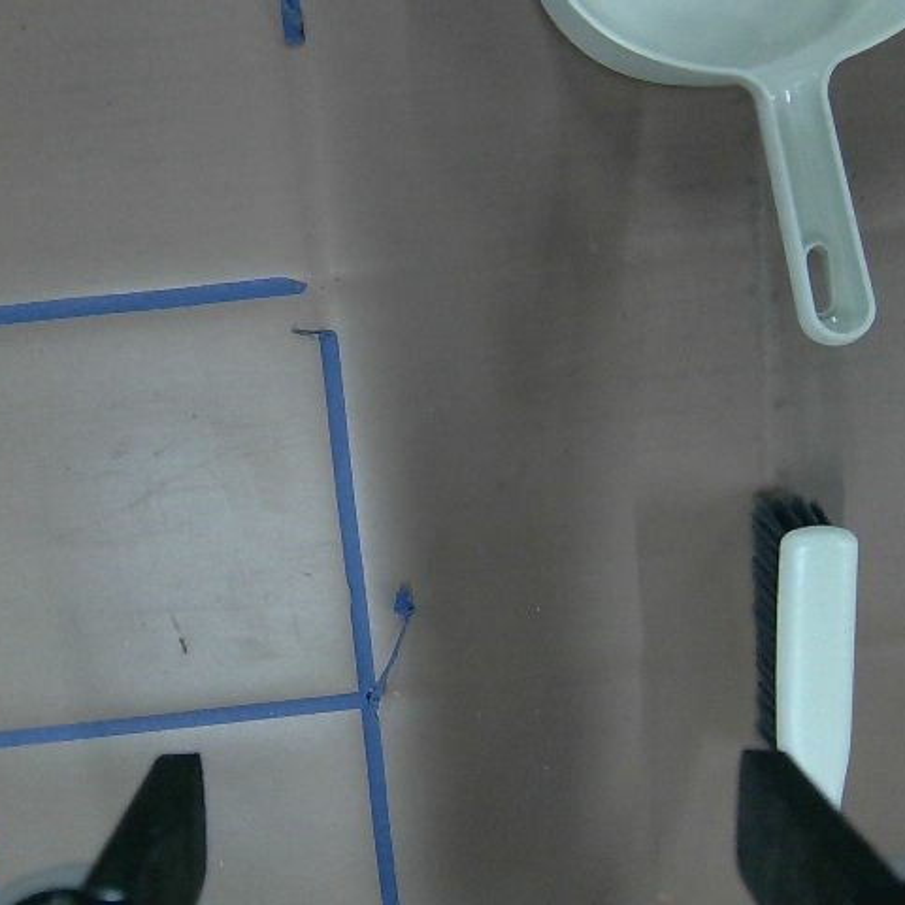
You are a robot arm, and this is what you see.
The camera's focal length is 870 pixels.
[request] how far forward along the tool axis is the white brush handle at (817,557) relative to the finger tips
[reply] approx. 27.8 centimetres
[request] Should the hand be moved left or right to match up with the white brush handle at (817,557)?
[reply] right
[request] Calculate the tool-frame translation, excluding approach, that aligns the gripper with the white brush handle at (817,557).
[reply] right 18.9 centimetres, down 2.4 centimetres
